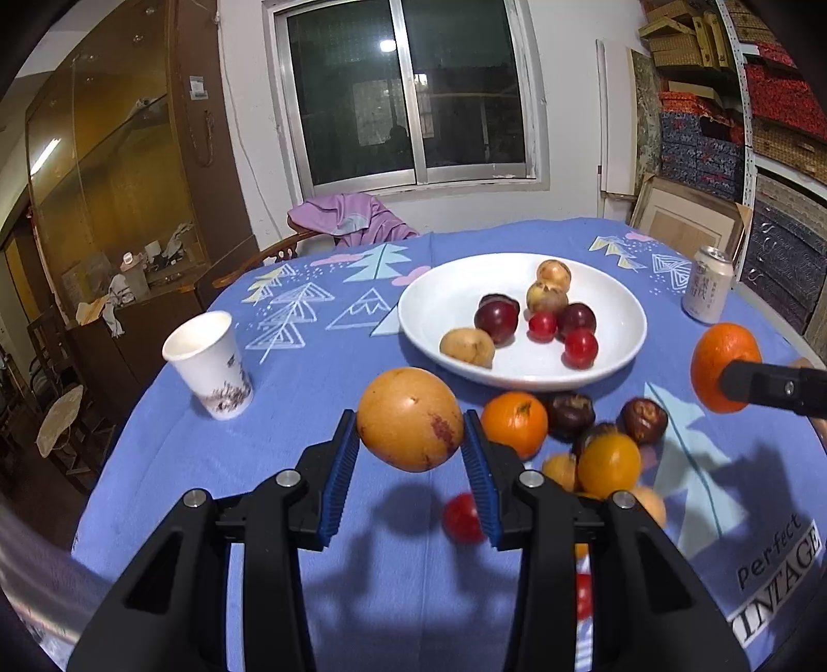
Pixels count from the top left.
**Question:** Ignoring how they appear in the image, which is bigger: the paper cup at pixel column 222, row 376 or the big yellow-orange fruit at pixel column 409, row 416?
A: the paper cup
B: the big yellow-orange fruit
**Answer:** A

**Question:** If the robot picked up the paper cup, which horizontal direction would it need to carry it to reach the small red tomato at pixel column 460, row 521?
A: left
B: right
**Answer:** B

**Question:** To be placed on the big yellow-orange fruit at pixel column 409, row 416, does the purple garment at pixel column 351, row 218 have to go down or up in the frame?
A: up
B: down
**Answer:** B

**Question:** From what you can see on screen, is the purple garment at pixel column 351, row 218 up or down from the paper cup?
A: up
B: down
**Answer:** A

**Question:** Camera directions only: what left/right, up/down and forward/back move takes the small red tomato at pixel column 460, row 521 to the purple garment at pixel column 351, row 218?
A: left: 22.5 cm, down: 51.9 cm, forward: 88.7 cm
B: right: 22.5 cm, up: 51.9 cm, forward: 88.7 cm
C: right: 22.5 cm, down: 51.9 cm, forward: 88.7 cm
D: left: 22.5 cm, up: 51.9 cm, forward: 88.7 cm
**Answer:** D

